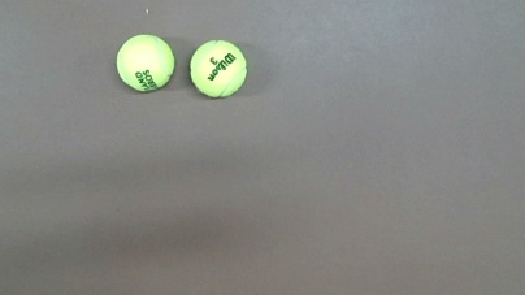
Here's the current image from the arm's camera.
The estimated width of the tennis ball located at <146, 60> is 0.068 m.
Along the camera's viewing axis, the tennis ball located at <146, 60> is 0.584 m out.
